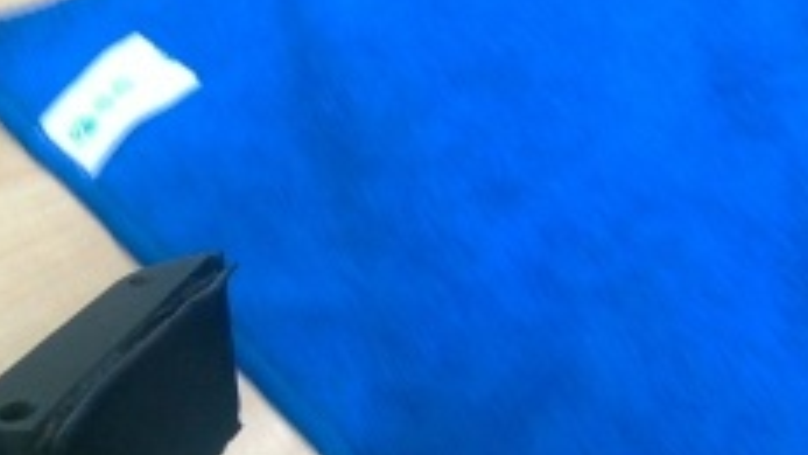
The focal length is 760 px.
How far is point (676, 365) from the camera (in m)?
0.15
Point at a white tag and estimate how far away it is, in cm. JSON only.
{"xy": [131, 85], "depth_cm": 18.4}
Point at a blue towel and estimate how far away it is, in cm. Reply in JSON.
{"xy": [568, 92], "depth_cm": 18.9}
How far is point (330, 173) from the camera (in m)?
0.17
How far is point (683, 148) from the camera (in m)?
0.18
